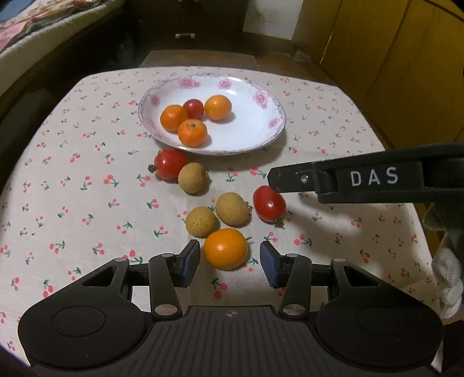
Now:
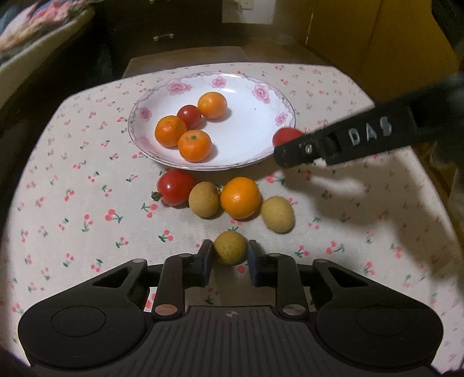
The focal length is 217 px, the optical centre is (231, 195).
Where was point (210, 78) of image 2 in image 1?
[218, 79]
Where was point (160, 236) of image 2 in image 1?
[148, 203]
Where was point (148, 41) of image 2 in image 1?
[170, 37]
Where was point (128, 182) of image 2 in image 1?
[129, 155]
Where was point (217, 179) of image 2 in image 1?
[205, 162]
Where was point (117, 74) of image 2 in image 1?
[136, 62]
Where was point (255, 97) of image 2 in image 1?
[255, 101]
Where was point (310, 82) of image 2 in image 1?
[310, 96]
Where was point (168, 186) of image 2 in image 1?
[164, 161]
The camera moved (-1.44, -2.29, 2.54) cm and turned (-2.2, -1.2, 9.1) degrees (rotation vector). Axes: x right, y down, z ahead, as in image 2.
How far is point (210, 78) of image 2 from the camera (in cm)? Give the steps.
In image 1: (218, 79)
Lens distortion: too large to triangulate
Depth by eye ≈ 27.6 cm
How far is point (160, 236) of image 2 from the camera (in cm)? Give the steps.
In image 1: (148, 203)
Lens distortion: small
Without the rotation = (148, 203) rotated by (2.2, 1.2, -9.1) degrees = (155, 207)
Disparity in y = 207 - 236 = -29 px
Pixels from centre = 207 - 195 = 12 px
Depth = (focal length * move down - pixels from centre * move ahead) / disparity = (217 * (-2.29) - 12 * 2.54) / (-29) = (-496.93 - 30.48) / (-29) = -527.41 / (-29) = 18.2 cm
